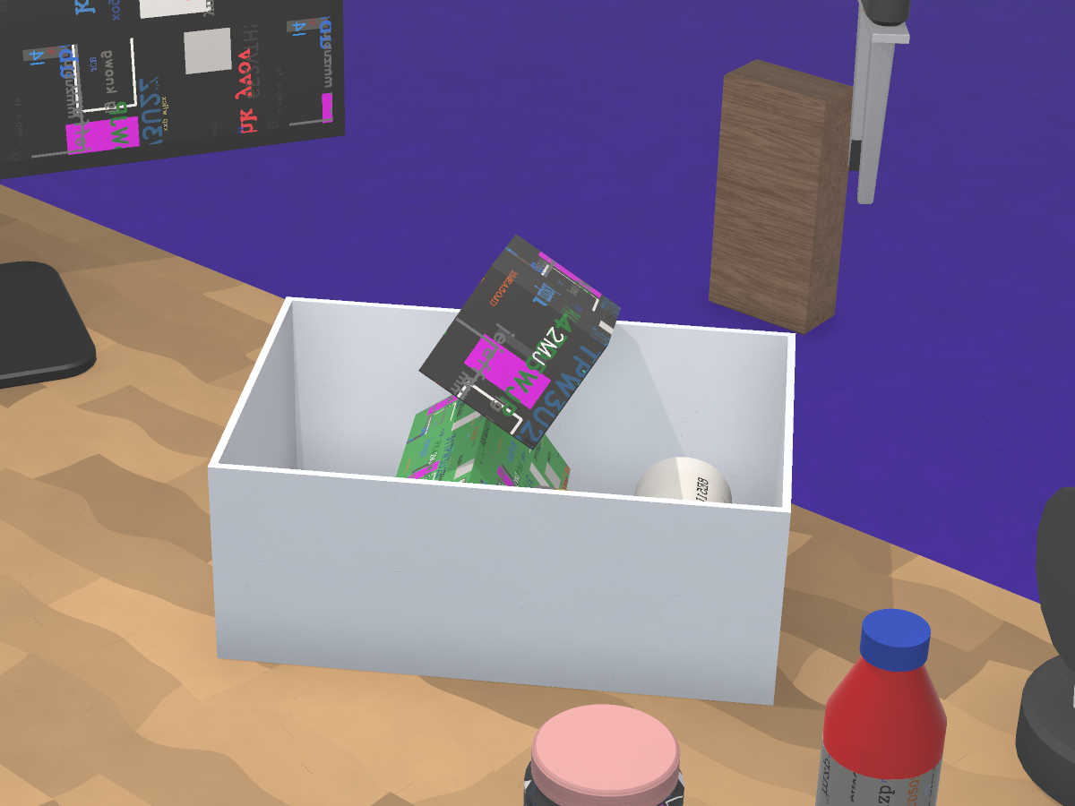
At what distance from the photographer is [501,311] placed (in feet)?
3.983

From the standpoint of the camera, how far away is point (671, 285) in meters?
3.419

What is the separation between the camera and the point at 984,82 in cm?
417.6

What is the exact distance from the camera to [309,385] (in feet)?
4.576

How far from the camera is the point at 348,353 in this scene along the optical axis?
138.1 centimetres

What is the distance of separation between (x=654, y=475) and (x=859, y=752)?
0.332 metres

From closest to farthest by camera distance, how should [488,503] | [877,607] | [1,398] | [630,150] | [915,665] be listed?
[915,665] < [488,503] < [877,607] < [1,398] < [630,150]

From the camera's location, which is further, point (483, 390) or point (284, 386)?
point (284, 386)

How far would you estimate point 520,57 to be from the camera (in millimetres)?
4229

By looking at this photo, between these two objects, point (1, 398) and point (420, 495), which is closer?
point (420, 495)

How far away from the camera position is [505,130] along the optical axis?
392.5 centimetres

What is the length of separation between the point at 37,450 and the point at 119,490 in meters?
0.074

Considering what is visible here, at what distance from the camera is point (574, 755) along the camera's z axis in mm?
1032

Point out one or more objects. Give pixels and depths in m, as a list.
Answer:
- box (523, 342): 1.216 m

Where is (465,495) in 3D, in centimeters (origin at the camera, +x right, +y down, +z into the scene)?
(-3.7, 4.7, 119.0)

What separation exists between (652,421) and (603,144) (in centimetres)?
253.9

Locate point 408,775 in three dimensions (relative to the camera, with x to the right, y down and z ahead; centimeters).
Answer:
(-6.5, 18.8, 117.2)

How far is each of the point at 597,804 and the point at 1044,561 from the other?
0.289 meters
